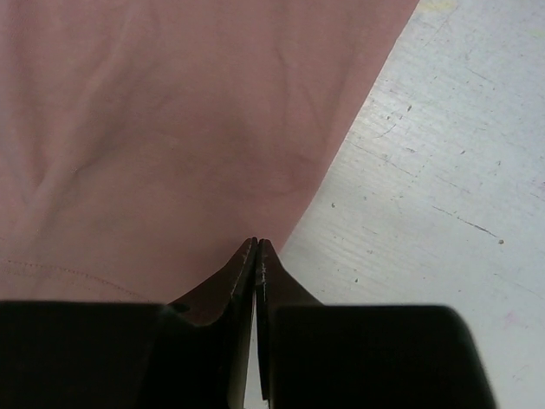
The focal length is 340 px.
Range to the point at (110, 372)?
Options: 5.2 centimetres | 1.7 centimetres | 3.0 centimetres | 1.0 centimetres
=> 3.0 centimetres
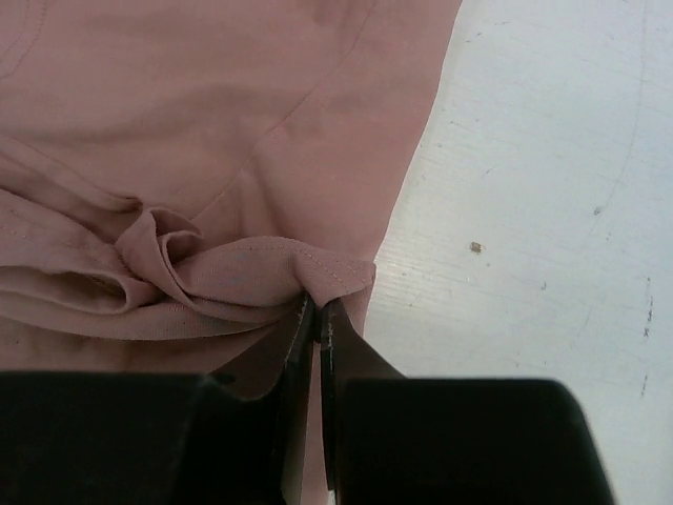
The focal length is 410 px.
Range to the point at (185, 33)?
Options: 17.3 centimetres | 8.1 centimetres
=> 17.3 centimetres
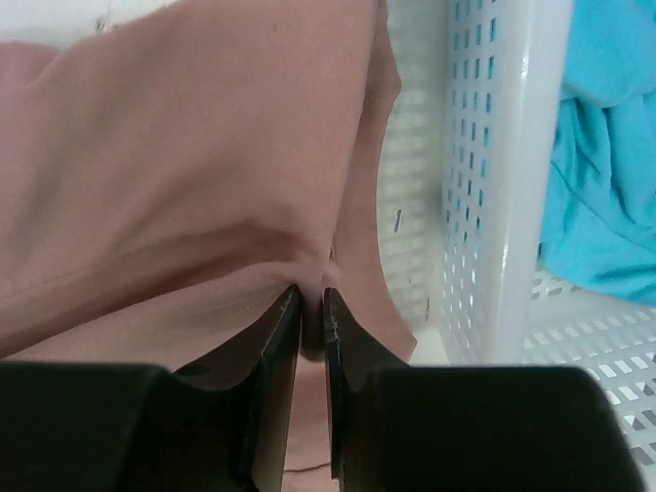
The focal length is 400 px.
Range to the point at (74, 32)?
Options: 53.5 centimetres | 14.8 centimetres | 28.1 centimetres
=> 14.8 centimetres
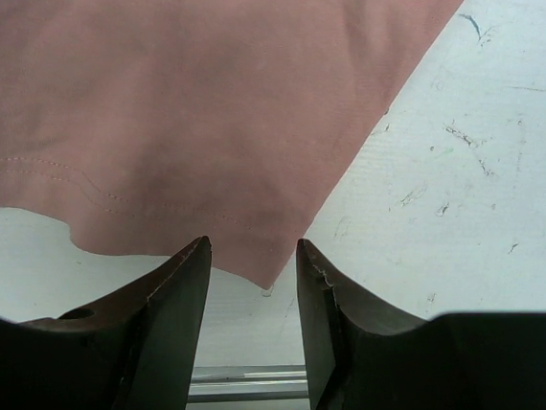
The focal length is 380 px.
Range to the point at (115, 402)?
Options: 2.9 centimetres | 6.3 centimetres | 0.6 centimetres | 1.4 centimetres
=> 6.3 centimetres
